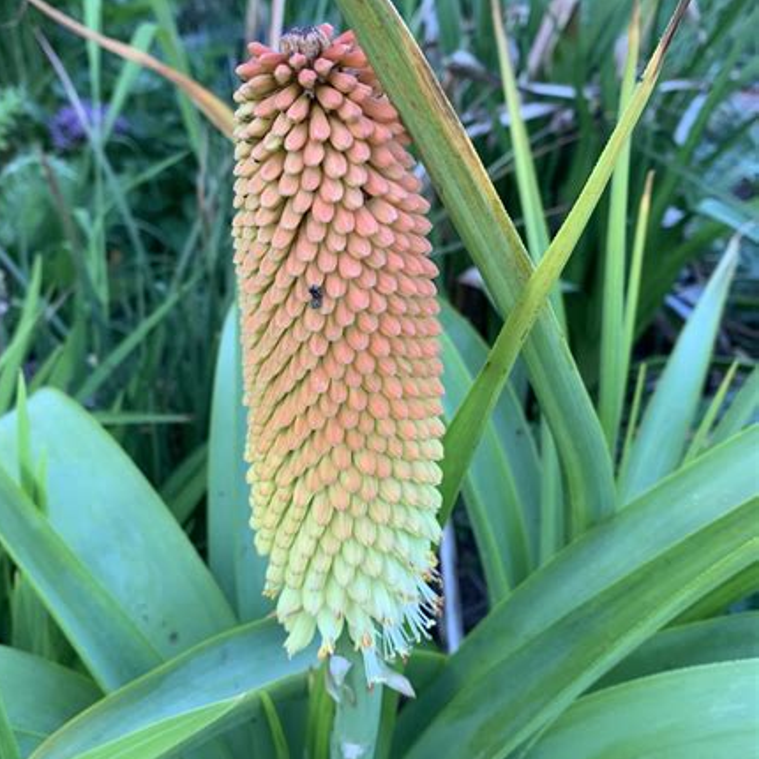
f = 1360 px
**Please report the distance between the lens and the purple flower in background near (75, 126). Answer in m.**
1.033 metres.

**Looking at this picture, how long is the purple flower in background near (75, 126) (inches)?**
2.2 inches.

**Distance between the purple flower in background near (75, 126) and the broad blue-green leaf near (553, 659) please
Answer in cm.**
69.6 centimetres.

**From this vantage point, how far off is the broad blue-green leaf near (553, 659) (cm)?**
46.1 centimetres.

